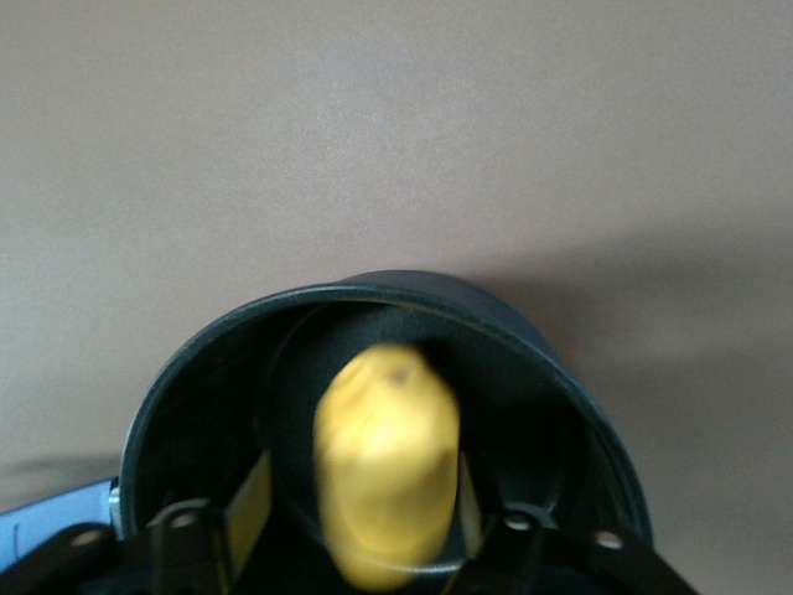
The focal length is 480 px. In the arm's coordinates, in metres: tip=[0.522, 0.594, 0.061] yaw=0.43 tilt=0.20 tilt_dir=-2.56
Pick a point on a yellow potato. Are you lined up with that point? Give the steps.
Yellow potato: pixel (385, 476)
Where the gripper would land: (368, 474)
Gap right in the picture ≈ 0.007 m
Gap up in the picture ≈ 0.003 m
Picture right, in the arm's axes = (cos(yaw), sin(yaw)) = (cos(0.43), sin(0.43)) = (0.909, 0.417)
Picture up, in the arm's axes = (-sin(yaw), cos(yaw)) = (-0.417, 0.909)
Move = gap right × picture right + gap up × picture up = 0.007 × (0.909, 0.417) + 0.003 × (-0.417, 0.909) = (0.005, 0.006) m
New position = tip + move = (0.522, 0.594) + (0.005, 0.006) = (0.527, 0.600) m
Distance to move = √(0.005² + 0.006²) = 0.008 m
Lined up (within 0.02 m)? 0.008 < 0.02, so yes
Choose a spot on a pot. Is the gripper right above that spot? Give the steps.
Pot: pixel (373, 294)
Where the gripper would land: (368, 474)
Gap right in the picture ≈ 0.011 m
Gap up in the picture ≈ 0.067 m
Picture right, in the arm's axes = (cos(yaw), sin(yaw)) = (cos(0.43), sin(0.43)) = (0.909, 0.417)
Picture up, in the arm's axes = (-sin(yaw), cos(yaw)) = (-0.417, 0.909)
Move = gap right × picture right + gap up × picture up = 0.011 × (0.909, 0.417) + 0.067 × (-0.417, 0.909) = (-0.018, 0.065) m
New position = tip + move = (0.522, 0.594) + (-0.018, 0.065) = (0.504, 0.659) m
Distance to move = √((-0.018)² + 0.065²) = 0.067 m
Lined up (within 0.02 m)? 0.067 ≥ 0.02, so no
